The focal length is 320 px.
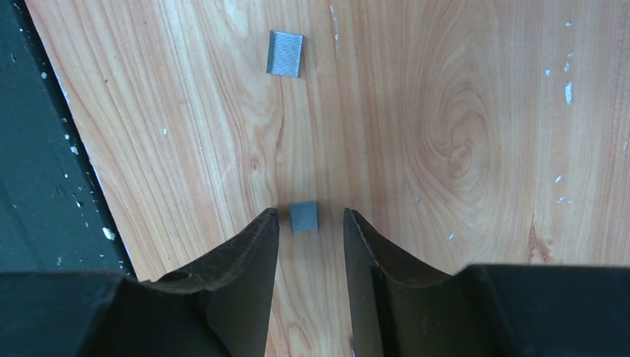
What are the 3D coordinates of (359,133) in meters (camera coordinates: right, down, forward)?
(0.021, -0.019, 0.139)

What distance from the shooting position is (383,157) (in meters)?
0.142

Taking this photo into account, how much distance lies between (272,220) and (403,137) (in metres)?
0.066

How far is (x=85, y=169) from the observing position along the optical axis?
144 mm

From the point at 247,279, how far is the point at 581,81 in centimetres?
15.2

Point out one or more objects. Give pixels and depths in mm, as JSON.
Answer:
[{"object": "small grey staple block", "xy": [303, 216], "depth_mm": 150}]

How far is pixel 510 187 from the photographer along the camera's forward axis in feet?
0.479

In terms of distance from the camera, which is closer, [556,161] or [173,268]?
[556,161]

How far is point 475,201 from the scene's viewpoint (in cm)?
14.9

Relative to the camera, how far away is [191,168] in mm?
145

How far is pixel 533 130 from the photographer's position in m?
0.137

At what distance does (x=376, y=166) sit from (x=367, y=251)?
6.1 cm

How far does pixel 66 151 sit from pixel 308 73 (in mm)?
113

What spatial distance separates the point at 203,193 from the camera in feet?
0.488

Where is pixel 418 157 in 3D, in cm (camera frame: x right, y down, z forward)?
(4.8, -0.9, 14.2)

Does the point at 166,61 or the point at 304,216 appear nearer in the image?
the point at 166,61

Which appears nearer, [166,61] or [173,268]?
[166,61]

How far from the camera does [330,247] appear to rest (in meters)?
0.157
